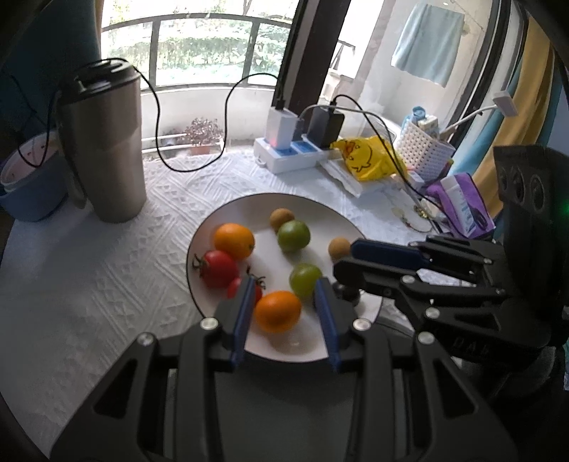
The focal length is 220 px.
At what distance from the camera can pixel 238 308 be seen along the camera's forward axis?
0.089 m

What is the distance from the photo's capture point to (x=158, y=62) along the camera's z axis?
1043 millimetres

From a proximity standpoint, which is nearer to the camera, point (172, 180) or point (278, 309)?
point (278, 309)

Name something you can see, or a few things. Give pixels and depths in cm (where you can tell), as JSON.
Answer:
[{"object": "blue bowl", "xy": [32, 181]}, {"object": "white plate", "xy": [270, 210], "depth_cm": 23.6}, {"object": "white basket", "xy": [425, 151], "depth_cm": 33.6}, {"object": "orange", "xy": [278, 311], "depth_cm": 14.1}, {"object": "steel tumbler", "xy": [103, 142]}]

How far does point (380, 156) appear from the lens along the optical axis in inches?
11.51

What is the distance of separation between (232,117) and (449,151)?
160.1 cm

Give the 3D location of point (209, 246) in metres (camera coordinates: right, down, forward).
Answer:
(-0.065, 0.015, 0.185)

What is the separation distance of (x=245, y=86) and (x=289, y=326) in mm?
1886

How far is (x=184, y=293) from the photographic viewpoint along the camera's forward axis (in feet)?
0.561

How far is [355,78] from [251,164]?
196.9 centimetres

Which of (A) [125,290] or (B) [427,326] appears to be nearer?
(B) [427,326]

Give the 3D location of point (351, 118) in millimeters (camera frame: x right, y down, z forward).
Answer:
(675, -1087, 1852)

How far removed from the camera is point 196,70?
1.237 meters

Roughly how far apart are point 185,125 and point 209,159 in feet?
4.820

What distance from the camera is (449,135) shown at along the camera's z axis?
0.334 metres

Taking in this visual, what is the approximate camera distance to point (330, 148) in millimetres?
350

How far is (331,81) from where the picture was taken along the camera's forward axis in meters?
1.642

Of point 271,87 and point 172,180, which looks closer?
point 172,180
